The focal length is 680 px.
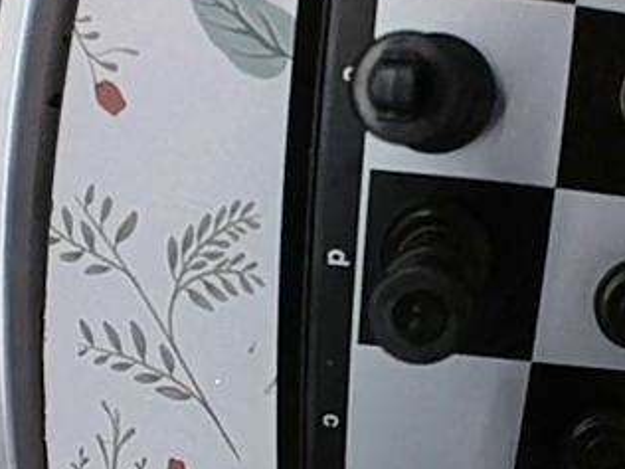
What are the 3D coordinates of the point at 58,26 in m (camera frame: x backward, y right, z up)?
(-0.142, -0.058, 0.047)

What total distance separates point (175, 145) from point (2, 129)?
0.045 meters

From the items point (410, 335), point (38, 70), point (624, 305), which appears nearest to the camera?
point (410, 335)

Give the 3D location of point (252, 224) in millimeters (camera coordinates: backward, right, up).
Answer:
(-138, -12, 2)

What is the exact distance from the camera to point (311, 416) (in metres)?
0.125

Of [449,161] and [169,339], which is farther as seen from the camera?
[169,339]

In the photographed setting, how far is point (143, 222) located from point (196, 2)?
0.047 meters

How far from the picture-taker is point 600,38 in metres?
0.102

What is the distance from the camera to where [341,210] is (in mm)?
116

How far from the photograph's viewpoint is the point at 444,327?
7.8 centimetres

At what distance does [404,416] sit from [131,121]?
0.270ft

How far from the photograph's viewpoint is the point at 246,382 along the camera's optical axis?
145mm

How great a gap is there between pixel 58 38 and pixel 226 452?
101mm

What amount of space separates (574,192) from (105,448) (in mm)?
123

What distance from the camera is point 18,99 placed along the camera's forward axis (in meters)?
0.145

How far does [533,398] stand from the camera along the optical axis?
11.5cm

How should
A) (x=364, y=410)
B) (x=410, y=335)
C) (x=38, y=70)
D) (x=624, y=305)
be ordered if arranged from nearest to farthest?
(x=410, y=335) < (x=624, y=305) < (x=364, y=410) < (x=38, y=70)

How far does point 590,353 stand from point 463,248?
3.2 centimetres

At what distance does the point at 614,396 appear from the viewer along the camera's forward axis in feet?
0.366

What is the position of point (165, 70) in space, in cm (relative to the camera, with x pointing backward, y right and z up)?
(-13.6, -3.1, 3.4)

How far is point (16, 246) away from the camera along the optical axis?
15.3cm

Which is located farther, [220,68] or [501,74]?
[220,68]

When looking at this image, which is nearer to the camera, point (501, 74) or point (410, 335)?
point (410, 335)
